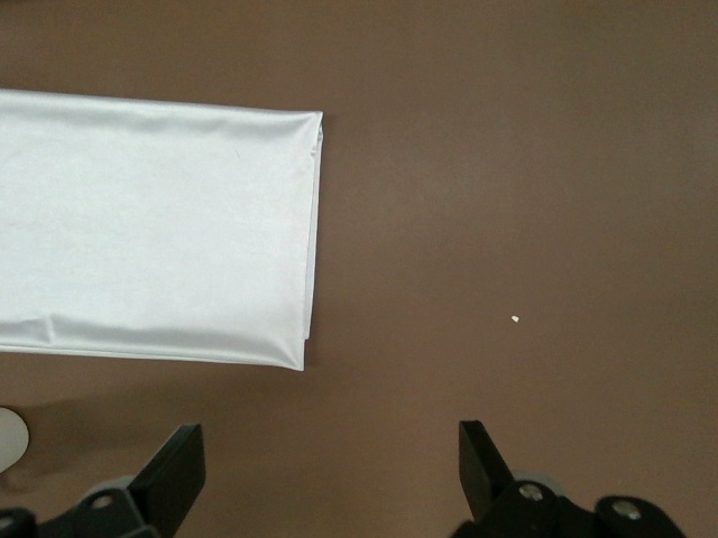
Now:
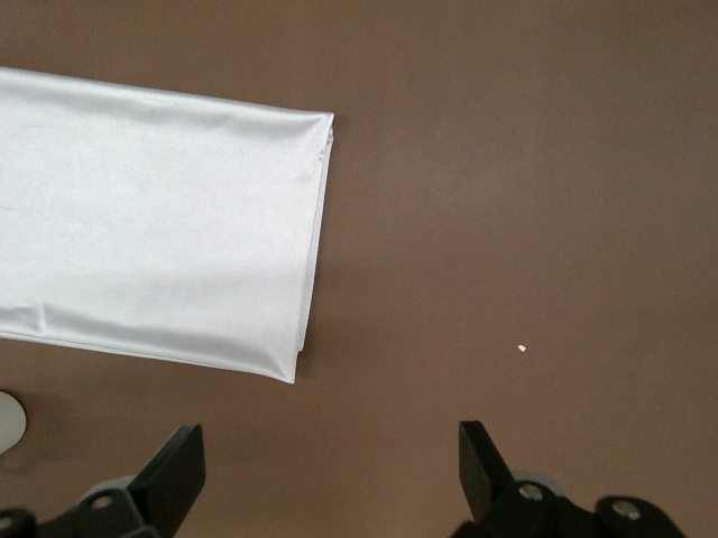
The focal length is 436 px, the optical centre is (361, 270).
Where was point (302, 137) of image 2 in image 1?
[294, 135]
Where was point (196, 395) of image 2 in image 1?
[208, 392]
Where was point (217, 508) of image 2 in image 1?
[235, 505]
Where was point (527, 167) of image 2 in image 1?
[504, 149]
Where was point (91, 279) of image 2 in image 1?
[97, 287]
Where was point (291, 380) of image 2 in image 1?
[300, 368]
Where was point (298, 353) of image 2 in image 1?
[305, 341]
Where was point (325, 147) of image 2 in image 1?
[317, 143]
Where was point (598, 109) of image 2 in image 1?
[563, 92]
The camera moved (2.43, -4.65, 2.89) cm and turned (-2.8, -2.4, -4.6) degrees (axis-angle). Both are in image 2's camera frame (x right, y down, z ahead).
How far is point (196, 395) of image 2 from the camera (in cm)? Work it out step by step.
Same point in image 1: (208, 392)
Lens distortion: small
With the camera's turn undone = (208, 392) rotated by (2.8, 2.4, 4.6) degrees = (222, 356)
Parallax in y = 356 - 395 = -39 px
Pixels from centre = 356 - 270 = 86 px
Depth = (focal length * move down - pixels from centre * move ahead) / parallax = (436 * (-4.65) - 86 * 2.89) / (-39) = (-2027.4 - 248.54) / (-39) = -2275.94 / (-39) = 58.4 cm
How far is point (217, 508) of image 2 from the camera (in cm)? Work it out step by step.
Same point in image 1: (235, 505)
Lens distortion: small
With the camera's turn undone = (235, 505) rotated by (2.8, 2.4, 4.6) degrees = (240, 466)
Parallax in y = 466 - 508 = -42 px
Pixels from centre = 466 - 270 = 196 px
Depth = (focal length * move down - pixels from centre * move ahead) / parallax = (436 * (-4.65) - 196 * 2.89) / (-42) = (-2027.4 - 566.44) / (-42) = -2593.84 / (-42) = 61.8 cm
